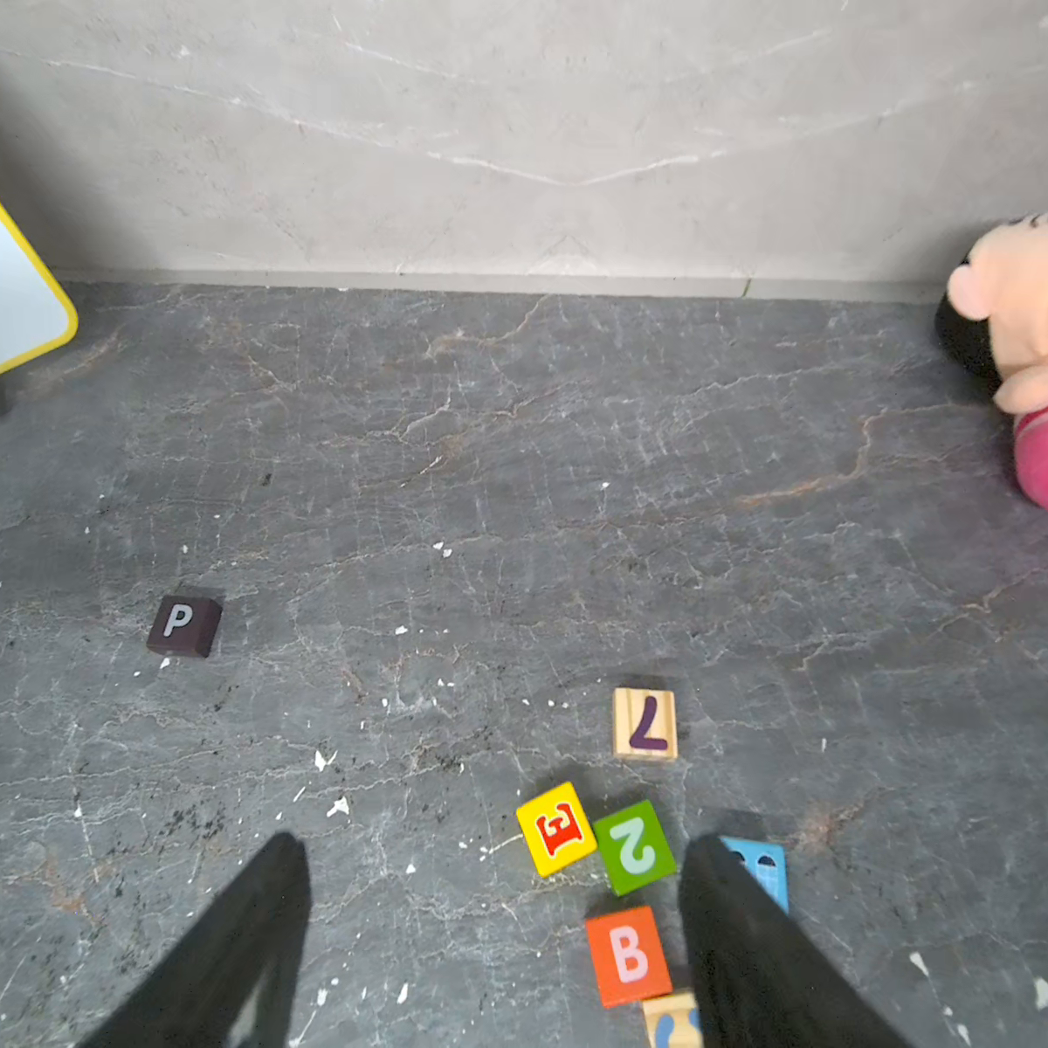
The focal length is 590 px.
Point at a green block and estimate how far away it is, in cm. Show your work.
Location: (635, 848)
Opposite edges: (604, 860), (665, 835)
Apparent span = √((665 - 604)² + (860 - 835)²) = 66 px
Physical span ≈ 3.0 cm
Depth = focal length × physical span / apparent span = 590 × 3.0 / 66 = 26.8 cm
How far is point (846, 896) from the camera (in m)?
0.266
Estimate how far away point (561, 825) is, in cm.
27.0
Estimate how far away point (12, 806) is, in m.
0.310
